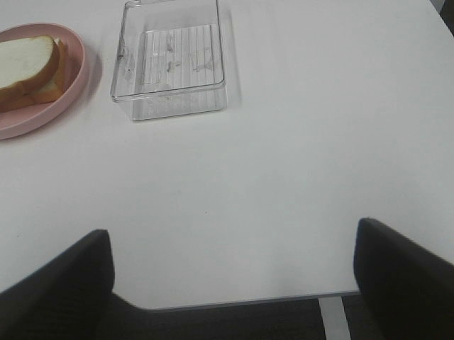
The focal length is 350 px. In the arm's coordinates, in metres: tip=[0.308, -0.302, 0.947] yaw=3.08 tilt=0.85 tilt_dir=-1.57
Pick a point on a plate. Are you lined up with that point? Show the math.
Plate: pixel (18, 122)
Spot straight below the gripper: (236, 307)
Gap right in the image ≈ -0.278 m
Gap up in the image ≈ 0.226 m
Image right, in the arm's axes = (cos(yaw), sin(yaw)) = (cos(3.08), sin(3.08)) = (-0.998, 0.062)
Image up, in the arm's axes = (-sin(yaw), cos(yaw)) = (-0.062, -0.998)
Move = gap right × image right + gap up × image up = -0.278 × (-0.998, 0.062) + 0.226 × (-0.062, -0.998) = (0.263, -0.243) m
Goal = tip + move = (0.308, -0.302) + (0.263, -0.243) = (0.571, -0.545) m
Length of the move = √(0.263² + (-0.243)²) = 0.358 m
Lined up (within 0.02 m)? 0.358 ≥ 0.02, so no
